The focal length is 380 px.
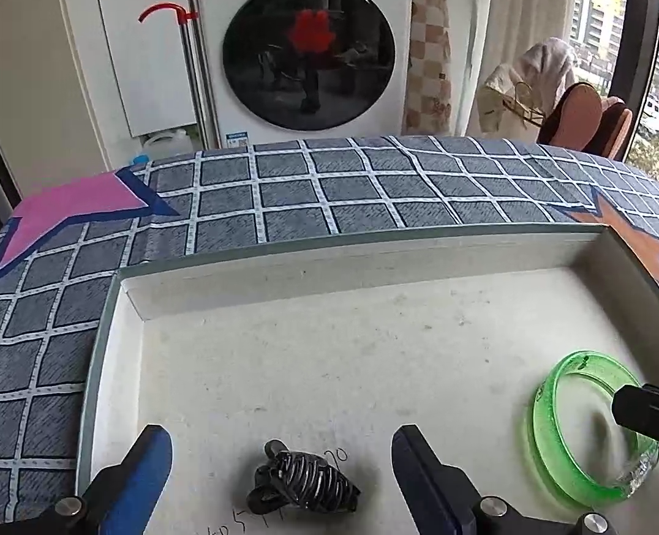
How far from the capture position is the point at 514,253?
0.197m

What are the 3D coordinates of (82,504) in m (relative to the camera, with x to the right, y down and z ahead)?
(-0.053, 0.050, 0.057)

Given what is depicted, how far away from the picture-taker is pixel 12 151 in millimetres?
625

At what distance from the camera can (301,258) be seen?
16.9 cm

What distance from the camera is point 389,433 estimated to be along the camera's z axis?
0.134m

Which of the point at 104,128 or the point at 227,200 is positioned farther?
the point at 104,128

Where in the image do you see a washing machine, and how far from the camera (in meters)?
[302, 24], 0.895 meters

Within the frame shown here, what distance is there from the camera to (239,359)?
15.6 centimetres

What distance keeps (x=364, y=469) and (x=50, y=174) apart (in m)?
0.938

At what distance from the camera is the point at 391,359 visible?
6.26 inches

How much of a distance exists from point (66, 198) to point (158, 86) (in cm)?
85.5

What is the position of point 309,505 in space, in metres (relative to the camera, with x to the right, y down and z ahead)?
(-0.005, 0.073, 0.101)

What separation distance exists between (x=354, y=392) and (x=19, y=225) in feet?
0.986

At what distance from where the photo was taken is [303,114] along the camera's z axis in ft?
3.580

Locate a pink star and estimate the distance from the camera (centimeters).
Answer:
[69, 213], 24.9 centimeters

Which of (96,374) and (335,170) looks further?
(335,170)

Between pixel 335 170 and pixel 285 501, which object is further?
pixel 335 170

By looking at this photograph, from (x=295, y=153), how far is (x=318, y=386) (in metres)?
0.208

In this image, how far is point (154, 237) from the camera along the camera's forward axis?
223 millimetres

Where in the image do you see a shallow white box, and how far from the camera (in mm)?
(369, 281), 186 mm
